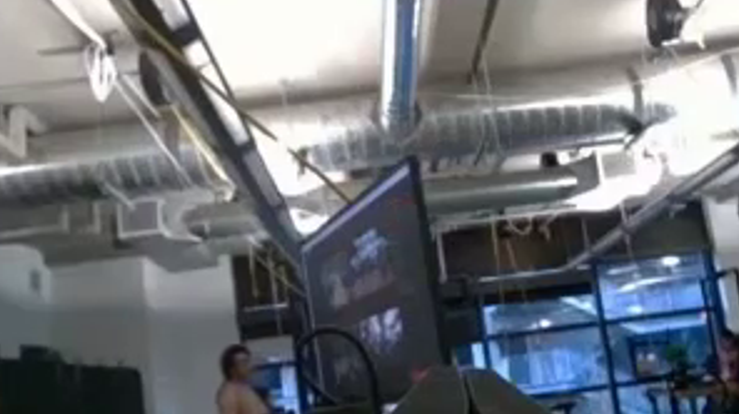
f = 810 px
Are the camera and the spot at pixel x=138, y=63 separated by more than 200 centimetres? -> yes
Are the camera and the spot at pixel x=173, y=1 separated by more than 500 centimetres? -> no
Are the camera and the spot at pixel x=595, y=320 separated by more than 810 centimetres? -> no
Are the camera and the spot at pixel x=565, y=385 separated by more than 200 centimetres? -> yes
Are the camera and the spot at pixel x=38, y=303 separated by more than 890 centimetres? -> no
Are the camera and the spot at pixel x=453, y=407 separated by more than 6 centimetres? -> yes
